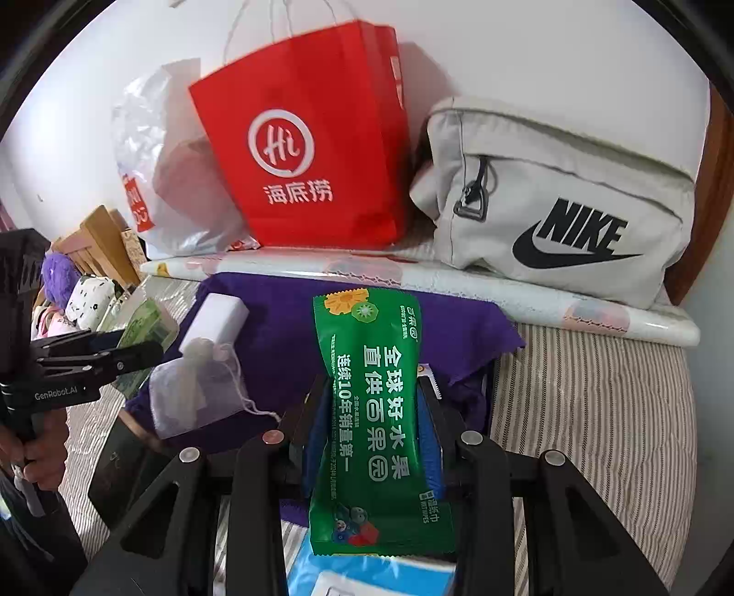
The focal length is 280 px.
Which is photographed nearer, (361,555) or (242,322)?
(361,555)

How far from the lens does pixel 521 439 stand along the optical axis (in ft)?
0.632

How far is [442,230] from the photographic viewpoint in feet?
0.921

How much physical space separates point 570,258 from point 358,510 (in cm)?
26.2

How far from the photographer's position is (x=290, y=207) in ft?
1.083

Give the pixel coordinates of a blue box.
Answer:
[367, 573]

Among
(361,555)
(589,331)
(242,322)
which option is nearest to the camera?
(361,555)

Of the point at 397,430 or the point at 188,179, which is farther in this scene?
the point at 188,179

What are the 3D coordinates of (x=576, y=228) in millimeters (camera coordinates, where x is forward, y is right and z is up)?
(200, 185, 76)

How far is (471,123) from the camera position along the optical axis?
211 mm

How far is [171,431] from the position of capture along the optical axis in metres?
0.190

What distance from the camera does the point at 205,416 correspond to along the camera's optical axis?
0.207 metres

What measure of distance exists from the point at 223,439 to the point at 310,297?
165 millimetres

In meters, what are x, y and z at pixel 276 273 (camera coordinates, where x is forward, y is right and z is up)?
(0.304, -0.109, 0.043)

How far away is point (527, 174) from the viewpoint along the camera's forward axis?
0.203 meters

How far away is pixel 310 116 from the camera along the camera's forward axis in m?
0.226

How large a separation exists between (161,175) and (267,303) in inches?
9.68

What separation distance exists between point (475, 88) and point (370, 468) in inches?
15.28
